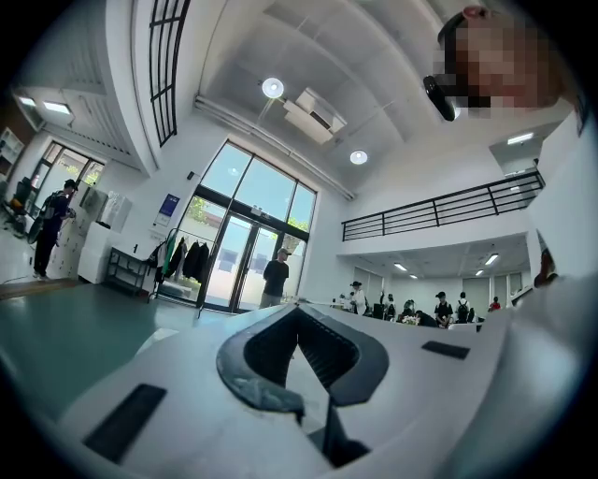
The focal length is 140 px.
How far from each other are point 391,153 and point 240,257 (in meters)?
6.224

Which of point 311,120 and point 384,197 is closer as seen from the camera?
point 311,120

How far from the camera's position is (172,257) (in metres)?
2.199

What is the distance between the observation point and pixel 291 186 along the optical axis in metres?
4.723

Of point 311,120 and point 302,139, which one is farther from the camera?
point 302,139

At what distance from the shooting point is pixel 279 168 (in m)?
4.456

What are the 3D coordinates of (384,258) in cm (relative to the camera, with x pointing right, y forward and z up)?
(325.2, 481.0, -79.3)

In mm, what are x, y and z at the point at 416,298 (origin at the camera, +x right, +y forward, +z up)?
(5446, 5093, -2829)

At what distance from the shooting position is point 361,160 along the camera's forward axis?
154.10 inches

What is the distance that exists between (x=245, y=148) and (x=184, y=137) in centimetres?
178.2

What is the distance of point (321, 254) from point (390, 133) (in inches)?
191.82

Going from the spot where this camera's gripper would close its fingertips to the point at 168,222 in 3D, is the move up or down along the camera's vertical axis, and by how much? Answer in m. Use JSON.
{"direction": "up", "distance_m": 0.375}

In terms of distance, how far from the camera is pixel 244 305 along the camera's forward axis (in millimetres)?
3284

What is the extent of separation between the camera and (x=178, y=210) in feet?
8.106

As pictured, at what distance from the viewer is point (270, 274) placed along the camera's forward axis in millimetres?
2599

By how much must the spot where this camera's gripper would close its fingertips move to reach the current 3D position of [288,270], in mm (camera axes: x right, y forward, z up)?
(-205, 2654, -609)

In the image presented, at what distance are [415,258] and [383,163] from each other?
11.933 feet

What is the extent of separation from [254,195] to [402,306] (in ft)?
25.902

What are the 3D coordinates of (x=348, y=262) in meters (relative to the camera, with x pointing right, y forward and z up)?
(2.019, 5.380, -0.985)

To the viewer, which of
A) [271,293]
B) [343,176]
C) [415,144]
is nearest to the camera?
[271,293]

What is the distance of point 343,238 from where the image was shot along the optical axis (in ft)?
17.380

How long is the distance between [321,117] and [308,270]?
4.185m

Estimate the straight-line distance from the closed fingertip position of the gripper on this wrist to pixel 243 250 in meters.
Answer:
3.692

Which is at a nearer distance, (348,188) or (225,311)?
(225,311)

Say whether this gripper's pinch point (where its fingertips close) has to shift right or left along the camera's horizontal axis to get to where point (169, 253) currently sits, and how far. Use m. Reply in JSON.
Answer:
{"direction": "left", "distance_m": 2.456}

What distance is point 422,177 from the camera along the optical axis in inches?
127.28

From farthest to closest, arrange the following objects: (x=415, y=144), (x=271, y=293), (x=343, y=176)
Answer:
(x=343, y=176) → (x=415, y=144) → (x=271, y=293)
